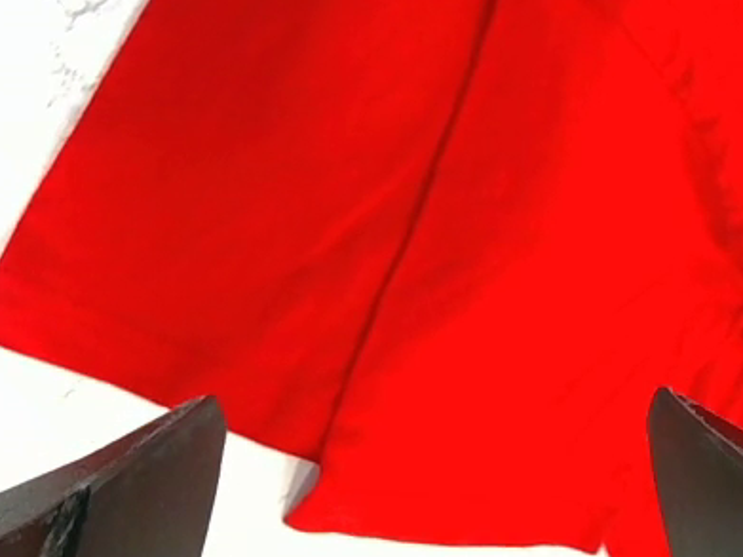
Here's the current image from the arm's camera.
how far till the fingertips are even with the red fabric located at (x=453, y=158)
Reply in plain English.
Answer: The along-axis distance from the fingertips to the red fabric located at (x=453, y=158) works out to 12.9 cm.
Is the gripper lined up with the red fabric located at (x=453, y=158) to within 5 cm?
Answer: Yes.
